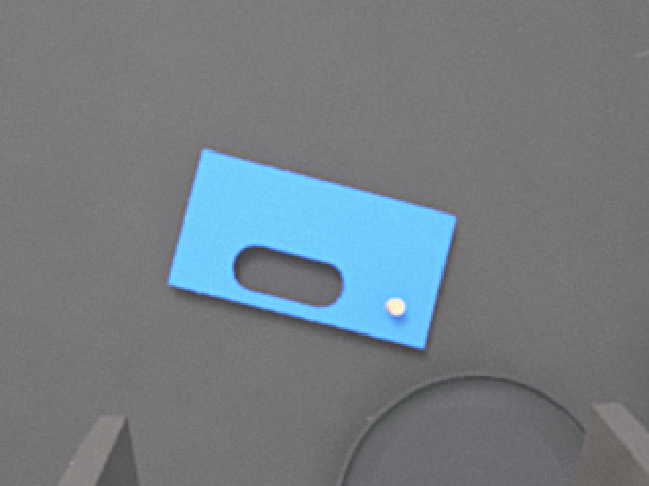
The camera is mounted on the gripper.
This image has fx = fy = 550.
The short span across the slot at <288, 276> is 2.7 cm.
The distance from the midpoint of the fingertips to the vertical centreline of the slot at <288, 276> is 4.5 cm.
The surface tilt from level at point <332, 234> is 0 degrees.
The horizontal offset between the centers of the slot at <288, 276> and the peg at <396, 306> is 6.2 cm.
